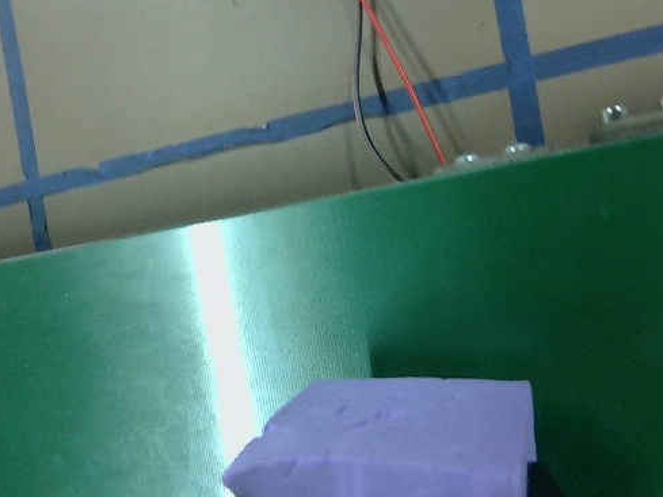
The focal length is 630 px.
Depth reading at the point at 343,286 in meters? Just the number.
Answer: 0.189
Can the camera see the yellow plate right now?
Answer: Nope
